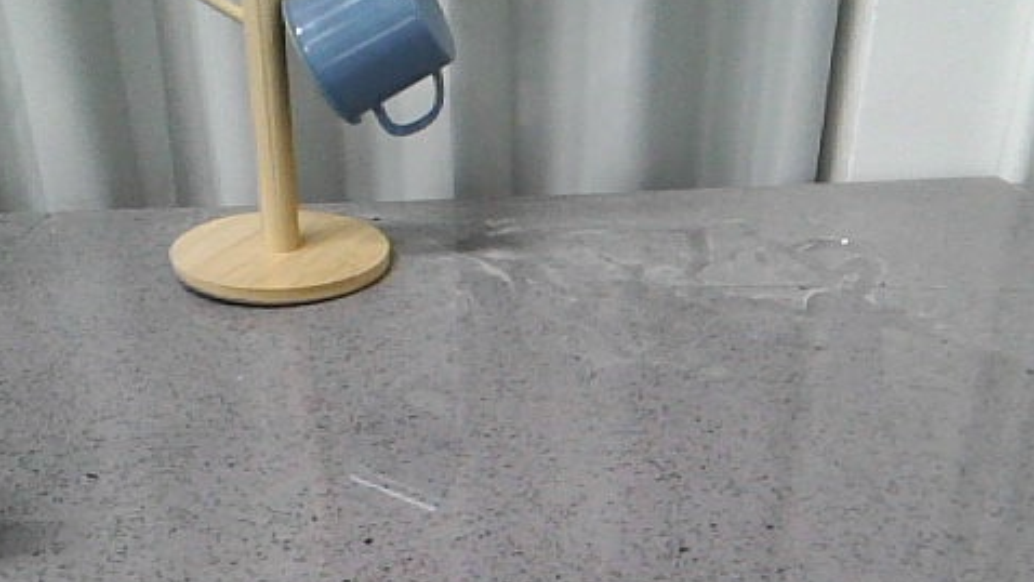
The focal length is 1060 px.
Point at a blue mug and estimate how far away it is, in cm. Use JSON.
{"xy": [370, 31], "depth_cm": 53.2}
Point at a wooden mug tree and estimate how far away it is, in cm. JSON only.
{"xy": [277, 254], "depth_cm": 60.7}
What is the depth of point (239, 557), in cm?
37.1
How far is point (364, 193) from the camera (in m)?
0.769
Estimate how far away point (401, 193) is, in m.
0.772
